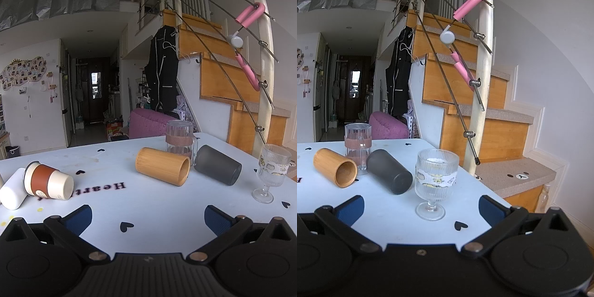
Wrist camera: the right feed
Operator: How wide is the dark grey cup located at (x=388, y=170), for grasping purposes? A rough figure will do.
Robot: 0.06 m
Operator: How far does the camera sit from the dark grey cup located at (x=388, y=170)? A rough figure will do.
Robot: 0.38 m
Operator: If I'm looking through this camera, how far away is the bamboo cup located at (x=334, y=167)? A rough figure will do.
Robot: 0.35 m
